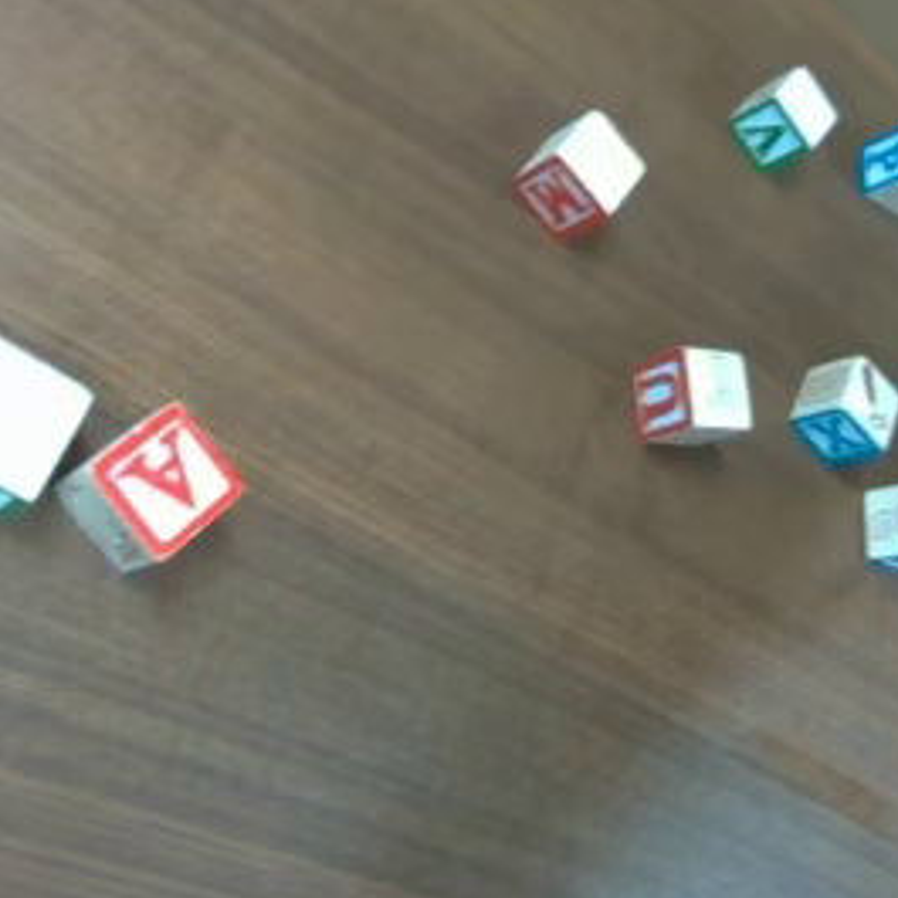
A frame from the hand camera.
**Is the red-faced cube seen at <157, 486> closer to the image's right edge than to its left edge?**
no

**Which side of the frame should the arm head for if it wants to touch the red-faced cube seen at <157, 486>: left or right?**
left

